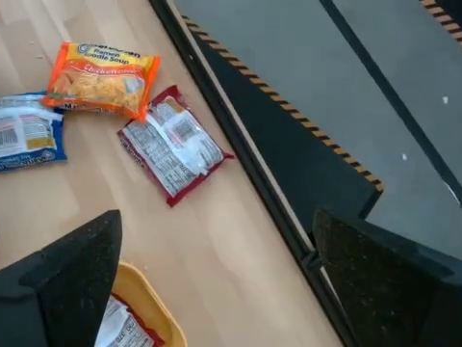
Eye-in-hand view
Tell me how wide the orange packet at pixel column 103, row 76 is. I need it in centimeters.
9.9 centimeters
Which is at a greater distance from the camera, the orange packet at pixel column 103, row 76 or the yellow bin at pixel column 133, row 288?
The orange packet
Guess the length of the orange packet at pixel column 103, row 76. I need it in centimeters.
14.2 centimeters
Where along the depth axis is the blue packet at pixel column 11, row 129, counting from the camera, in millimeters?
410 millimeters
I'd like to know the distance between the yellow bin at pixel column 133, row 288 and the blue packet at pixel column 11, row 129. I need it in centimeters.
25.9 centimeters
